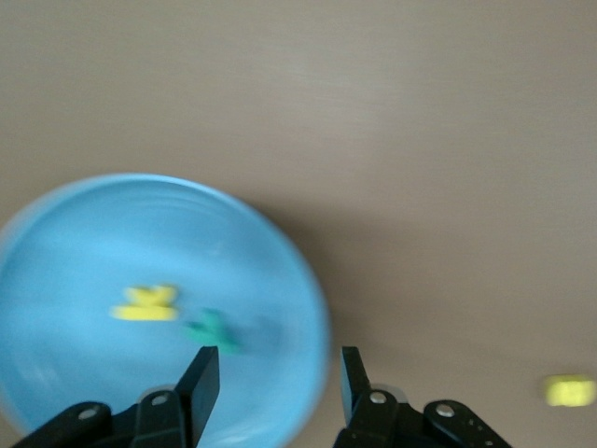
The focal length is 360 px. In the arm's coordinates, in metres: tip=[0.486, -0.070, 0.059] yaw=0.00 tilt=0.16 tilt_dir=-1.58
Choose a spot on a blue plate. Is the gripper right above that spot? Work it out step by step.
Blue plate: pixel (104, 235)
Going straight down, the gripper lands at: (284, 306)
Error right in the image: about -0.105 m
Error up in the image: about 0.047 m
Image right, in the arm's axes = (cos(yaw), sin(yaw)) = (cos(0.00), sin(0.00)) = (1.000, 0.000)
Image up, in the arm's axes = (-sin(yaw), cos(yaw)) = (0.000, 1.000)
Move = error right * image right + error up * image up = -0.105 * (1.000, 0.000) + 0.047 * (0.000, 1.000) = (-0.105, 0.047) m
Target = tip + move = (0.486, -0.070) + (-0.105, 0.047) = (0.381, -0.023) m
Distance to move = sqrt((-0.105)^2 + 0.047^2) = 0.115 m
Lined up (within 0.02 m)? 0.115 >= 0.02, so no
